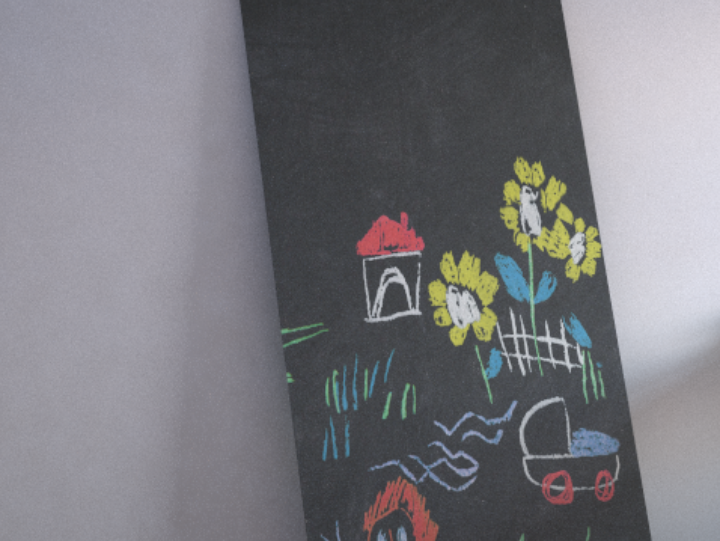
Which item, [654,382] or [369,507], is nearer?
[369,507]

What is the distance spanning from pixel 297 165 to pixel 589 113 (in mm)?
913

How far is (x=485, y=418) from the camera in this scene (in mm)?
3765

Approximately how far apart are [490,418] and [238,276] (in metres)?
0.83

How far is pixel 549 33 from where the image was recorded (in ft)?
13.0

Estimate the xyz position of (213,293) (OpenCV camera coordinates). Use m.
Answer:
(-0.42, 0.06, 3.88)

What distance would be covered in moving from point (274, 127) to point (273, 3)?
0.37 metres

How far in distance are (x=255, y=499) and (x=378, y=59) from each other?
4.33 ft

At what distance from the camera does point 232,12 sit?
3937 millimetres

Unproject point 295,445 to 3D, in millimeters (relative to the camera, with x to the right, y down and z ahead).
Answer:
(-174, 480, 3713)

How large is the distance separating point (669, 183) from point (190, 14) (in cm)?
153

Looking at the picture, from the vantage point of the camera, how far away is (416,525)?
12.2 ft

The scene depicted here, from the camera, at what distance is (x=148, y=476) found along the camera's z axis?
384cm

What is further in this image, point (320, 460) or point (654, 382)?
point (654, 382)

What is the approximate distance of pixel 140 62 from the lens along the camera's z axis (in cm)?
391

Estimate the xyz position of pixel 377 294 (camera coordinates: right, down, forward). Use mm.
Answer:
(51, 68, 3796)

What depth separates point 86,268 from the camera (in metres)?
3.86

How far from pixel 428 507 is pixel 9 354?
1248 mm

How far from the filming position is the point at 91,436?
3833mm

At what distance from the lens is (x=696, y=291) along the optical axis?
4.02 metres
